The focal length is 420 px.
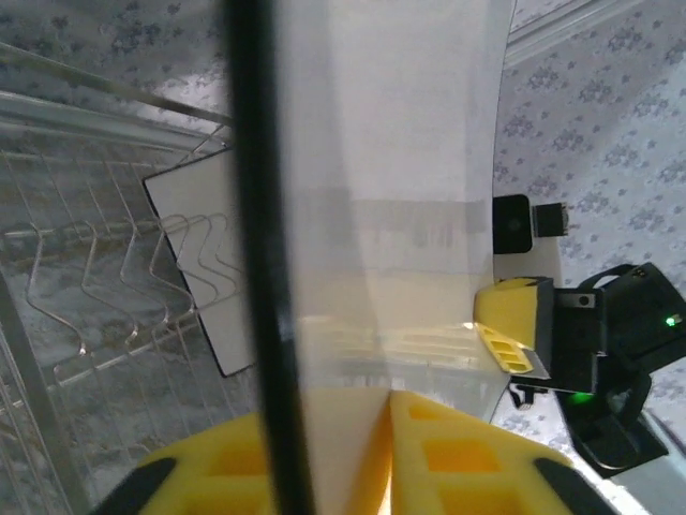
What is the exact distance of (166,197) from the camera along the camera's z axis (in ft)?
1.365

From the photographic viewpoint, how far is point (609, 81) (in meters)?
0.691

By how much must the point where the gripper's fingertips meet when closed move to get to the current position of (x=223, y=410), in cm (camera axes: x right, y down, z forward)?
(-13.4, 12.6, 35.1)

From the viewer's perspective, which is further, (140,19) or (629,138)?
(629,138)

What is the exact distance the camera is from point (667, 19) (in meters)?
0.657

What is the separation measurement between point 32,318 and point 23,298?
0.016 m

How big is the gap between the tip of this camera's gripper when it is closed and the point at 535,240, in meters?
0.236

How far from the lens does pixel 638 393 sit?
0.324 m

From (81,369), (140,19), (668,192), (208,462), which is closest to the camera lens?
(208,462)

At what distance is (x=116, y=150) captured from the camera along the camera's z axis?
1.431 feet

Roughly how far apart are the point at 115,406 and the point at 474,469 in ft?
1.146

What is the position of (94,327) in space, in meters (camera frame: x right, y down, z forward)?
(-0.210, 0.058, 0.346)

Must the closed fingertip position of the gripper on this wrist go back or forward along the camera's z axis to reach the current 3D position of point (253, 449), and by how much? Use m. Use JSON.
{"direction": "back", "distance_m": 0.023}

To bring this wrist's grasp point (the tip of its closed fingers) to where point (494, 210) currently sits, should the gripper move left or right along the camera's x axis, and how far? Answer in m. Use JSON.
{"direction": "right", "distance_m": 0.100}

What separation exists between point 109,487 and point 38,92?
0.339 meters

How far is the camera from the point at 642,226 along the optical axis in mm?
701

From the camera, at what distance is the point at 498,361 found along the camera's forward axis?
24.1cm

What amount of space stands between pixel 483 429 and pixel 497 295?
0.163 meters

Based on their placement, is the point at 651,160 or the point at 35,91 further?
the point at 651,160

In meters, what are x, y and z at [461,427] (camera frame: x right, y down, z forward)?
(0.020, 0.029, 0.072)

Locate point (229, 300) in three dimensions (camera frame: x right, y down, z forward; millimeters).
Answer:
(-120, 43, 426)

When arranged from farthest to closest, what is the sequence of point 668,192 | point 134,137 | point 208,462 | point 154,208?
point 668,192 → point 134,137 → point 154,208 → point 208,462

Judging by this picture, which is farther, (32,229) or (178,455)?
(32,229)

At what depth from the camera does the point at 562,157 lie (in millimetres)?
725

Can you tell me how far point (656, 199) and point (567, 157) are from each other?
0.511 ft

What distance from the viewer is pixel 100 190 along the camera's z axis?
40.1 cm

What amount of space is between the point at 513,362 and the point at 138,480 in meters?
0.217
